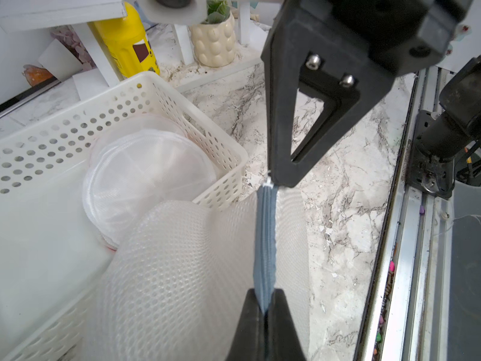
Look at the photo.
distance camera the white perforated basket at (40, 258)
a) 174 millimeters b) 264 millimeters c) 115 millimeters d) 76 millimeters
b
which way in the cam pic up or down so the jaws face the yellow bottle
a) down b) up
b
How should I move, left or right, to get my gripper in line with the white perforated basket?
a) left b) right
a
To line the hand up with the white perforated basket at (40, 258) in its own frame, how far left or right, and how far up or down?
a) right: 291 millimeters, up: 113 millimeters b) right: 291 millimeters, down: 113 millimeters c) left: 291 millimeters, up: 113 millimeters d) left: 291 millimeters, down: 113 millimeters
d
